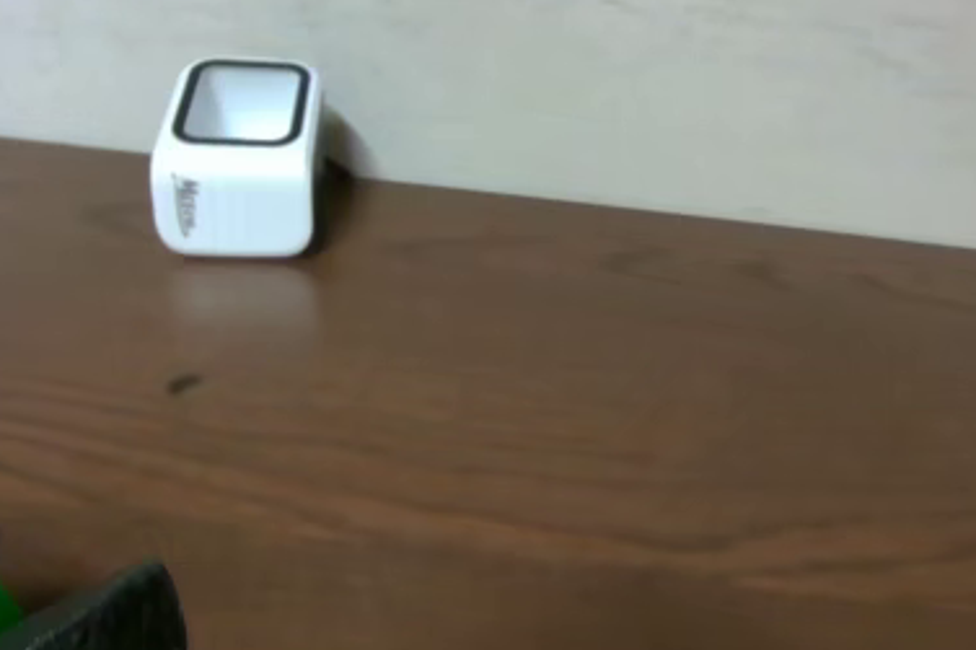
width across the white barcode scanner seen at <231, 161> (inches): 3.4
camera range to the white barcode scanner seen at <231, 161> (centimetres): 46.8
